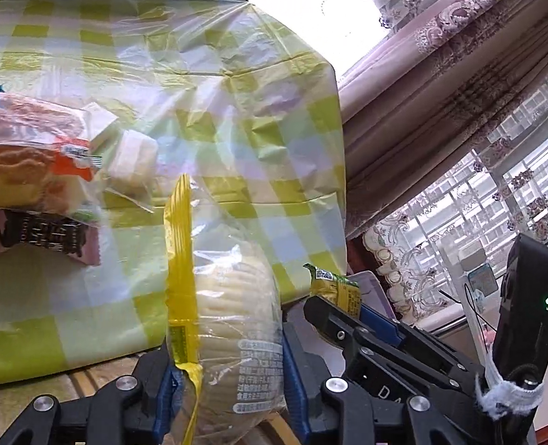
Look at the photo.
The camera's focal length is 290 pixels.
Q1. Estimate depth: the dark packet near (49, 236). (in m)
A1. 0.129m

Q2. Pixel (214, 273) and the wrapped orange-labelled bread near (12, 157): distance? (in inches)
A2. 4.4in

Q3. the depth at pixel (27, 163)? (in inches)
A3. 3.8in

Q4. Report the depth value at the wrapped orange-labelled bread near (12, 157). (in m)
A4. 0.089m

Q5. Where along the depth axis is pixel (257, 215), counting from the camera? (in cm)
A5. 32.4cm

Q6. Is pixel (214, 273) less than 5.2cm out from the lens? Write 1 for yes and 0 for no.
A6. 0

